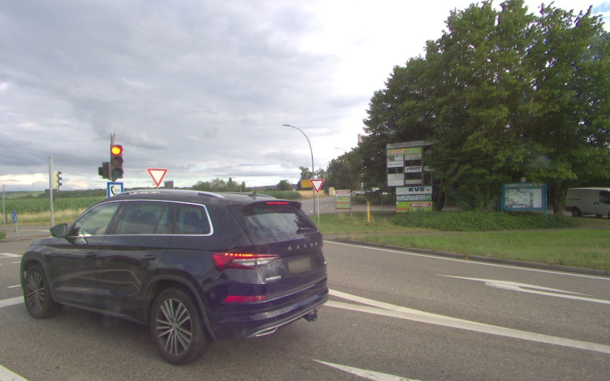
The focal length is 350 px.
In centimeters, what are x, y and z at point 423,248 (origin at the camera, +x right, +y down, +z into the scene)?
(383, 180, 1148)

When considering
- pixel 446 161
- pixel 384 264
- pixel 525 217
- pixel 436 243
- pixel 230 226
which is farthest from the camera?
pixel 446 161

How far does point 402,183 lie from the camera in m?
25.9

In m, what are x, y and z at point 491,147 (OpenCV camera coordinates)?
(9.88, -2.16, 19.11)

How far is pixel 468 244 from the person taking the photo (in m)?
12.0

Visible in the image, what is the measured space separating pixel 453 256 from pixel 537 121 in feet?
49.7

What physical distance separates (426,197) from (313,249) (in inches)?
906

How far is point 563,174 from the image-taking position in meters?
17.4

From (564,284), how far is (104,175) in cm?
1327

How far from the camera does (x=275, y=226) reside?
344cm

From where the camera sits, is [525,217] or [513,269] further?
[525,217]

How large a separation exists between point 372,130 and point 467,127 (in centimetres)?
772

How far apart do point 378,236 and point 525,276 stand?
23.4 feet

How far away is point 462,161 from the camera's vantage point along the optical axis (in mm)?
22639

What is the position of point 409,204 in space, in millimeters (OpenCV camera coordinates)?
(7528, 975, 25671)

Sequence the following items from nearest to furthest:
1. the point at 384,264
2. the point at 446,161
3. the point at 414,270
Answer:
the point at 414,270, the point at 384,264, the point at 446,161

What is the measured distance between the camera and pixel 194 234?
3.41 meters

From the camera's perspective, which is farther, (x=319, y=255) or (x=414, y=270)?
(x=414, y=270)

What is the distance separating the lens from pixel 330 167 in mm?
56272

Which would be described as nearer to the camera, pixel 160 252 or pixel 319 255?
pixel 160 252

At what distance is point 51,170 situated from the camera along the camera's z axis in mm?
17311

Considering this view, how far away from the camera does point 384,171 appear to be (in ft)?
103

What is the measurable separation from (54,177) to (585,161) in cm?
2621
